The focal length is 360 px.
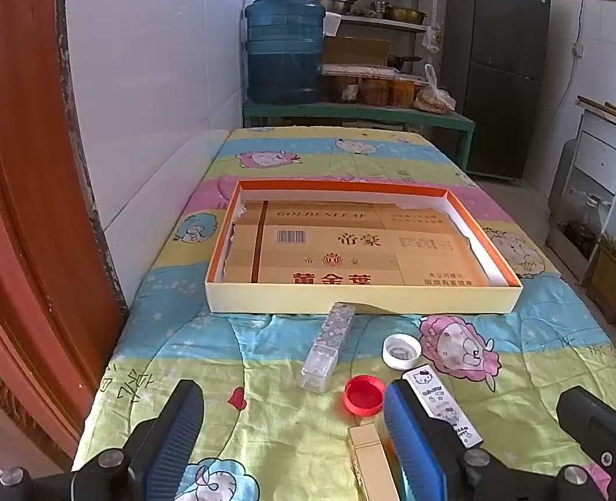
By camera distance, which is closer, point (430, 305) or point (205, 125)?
point (430, 305)

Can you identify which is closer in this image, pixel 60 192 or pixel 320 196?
pixel 60 192

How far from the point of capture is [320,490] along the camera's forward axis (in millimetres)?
183

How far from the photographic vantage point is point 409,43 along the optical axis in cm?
210.4

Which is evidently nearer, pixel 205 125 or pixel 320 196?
pixel 320 196

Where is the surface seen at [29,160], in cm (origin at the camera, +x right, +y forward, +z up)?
(-17.7, 17.5, 6.4)

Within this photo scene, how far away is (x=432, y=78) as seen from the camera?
1.138 m

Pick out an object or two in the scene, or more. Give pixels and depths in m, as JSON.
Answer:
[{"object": "quilt-covered bench", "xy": [194, 352], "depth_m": 0.270}, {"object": "gold box", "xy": [373, 467], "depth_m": 0.194}]

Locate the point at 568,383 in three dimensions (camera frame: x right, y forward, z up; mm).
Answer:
(240, 248, -113)

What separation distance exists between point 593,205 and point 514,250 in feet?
4.391

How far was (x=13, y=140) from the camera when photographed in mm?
156

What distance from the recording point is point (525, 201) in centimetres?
199.2

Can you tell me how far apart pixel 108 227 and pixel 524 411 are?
38.5 cm

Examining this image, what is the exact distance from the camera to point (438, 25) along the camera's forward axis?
6.023ft

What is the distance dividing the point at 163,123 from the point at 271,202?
0.184m

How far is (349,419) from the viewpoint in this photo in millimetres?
228

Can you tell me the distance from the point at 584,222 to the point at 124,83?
1.794 metres

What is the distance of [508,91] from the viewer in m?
1.857
